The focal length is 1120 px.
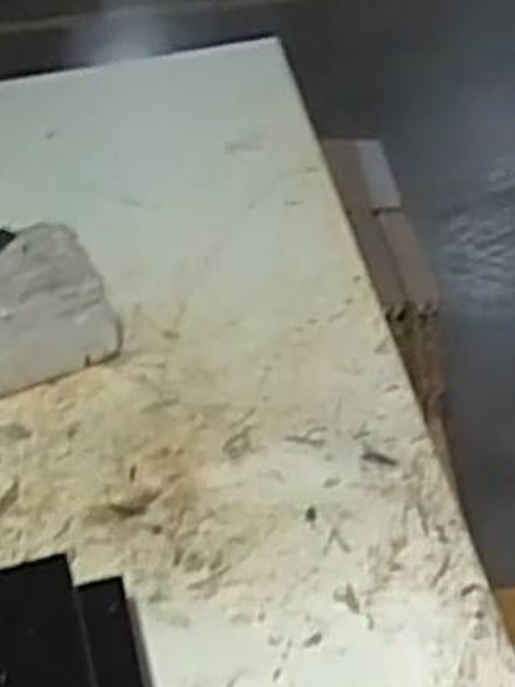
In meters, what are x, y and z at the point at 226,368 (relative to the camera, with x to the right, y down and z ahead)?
(-0.021, 0.017, 0.755)

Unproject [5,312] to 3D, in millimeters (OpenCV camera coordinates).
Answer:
(-162, -19, 718)

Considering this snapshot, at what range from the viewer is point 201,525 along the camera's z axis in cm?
62.3

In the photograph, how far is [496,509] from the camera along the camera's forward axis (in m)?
2.060

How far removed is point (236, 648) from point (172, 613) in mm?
43

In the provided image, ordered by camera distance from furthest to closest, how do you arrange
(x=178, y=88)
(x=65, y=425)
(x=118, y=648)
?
(x=178, y=88) → (x=65, y=425) → (x=118, y=648)

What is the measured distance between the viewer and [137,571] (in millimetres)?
596

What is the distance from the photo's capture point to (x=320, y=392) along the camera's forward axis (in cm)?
71.6

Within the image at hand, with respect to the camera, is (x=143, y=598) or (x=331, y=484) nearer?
(x=143, y=598)

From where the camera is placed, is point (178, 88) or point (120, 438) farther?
point (178, 88)

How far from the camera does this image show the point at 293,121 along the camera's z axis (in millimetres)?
1073

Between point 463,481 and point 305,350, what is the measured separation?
1.374 metres

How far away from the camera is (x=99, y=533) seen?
62.4 centimetres

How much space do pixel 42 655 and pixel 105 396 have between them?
28.7 cm

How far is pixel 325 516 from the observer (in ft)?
2.025

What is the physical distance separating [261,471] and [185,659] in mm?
145

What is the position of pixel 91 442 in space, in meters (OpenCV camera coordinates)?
(-0.105, 0.063, 0.702)

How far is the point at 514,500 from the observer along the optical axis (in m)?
2.075

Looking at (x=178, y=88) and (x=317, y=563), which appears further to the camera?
(x=178, y=88)

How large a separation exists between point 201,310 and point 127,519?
215mm

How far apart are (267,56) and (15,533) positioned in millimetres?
721

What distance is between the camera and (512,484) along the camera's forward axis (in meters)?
2.082

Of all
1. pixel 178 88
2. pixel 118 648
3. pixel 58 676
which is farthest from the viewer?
pixel 178 88
